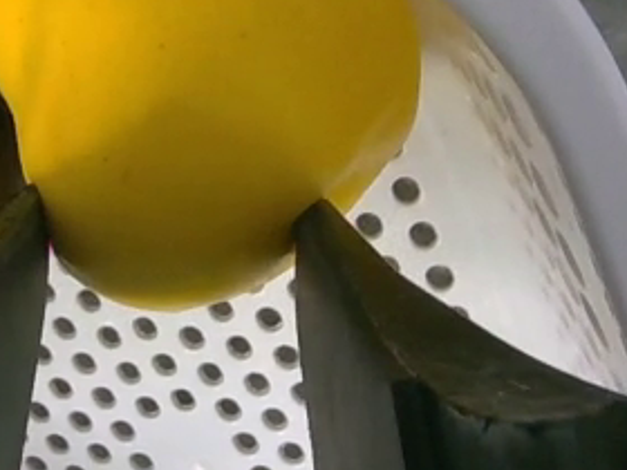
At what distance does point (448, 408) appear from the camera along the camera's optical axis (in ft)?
0.217

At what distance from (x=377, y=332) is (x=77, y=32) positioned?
6.7 cm

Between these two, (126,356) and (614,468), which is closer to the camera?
(614,468)

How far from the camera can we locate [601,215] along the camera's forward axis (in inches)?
4.20

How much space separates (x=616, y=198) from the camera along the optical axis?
10.5cm

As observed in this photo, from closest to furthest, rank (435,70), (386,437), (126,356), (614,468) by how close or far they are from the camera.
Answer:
(614,468) < (386,437) < (435,70) < (126,356)

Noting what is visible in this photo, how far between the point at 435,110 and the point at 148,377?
0.104 meters

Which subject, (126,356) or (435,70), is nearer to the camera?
(435,70)

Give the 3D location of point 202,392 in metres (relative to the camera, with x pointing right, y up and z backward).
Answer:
(-0.029, -0.041, -0.235)

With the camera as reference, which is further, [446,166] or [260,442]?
[260,442]

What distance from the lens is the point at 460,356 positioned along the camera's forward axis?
0.283 ft

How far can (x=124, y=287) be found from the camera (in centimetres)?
14.2

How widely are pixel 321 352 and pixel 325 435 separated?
0.40 inches

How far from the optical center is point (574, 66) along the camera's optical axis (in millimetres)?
97

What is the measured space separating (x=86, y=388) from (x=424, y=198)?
106 mm

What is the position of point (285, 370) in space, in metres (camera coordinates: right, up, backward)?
(-0.008, -0.033, -0.229)

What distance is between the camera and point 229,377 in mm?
231

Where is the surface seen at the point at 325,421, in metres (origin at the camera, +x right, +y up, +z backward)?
(0.001, -0.023, -0.116)

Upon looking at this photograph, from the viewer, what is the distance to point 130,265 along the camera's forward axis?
0.452 feet

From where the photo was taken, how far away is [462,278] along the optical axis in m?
0.210

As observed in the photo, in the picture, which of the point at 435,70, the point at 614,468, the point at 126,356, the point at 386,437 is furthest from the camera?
the point at 126,356

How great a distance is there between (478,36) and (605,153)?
19mm

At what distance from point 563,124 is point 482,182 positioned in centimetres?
9.4
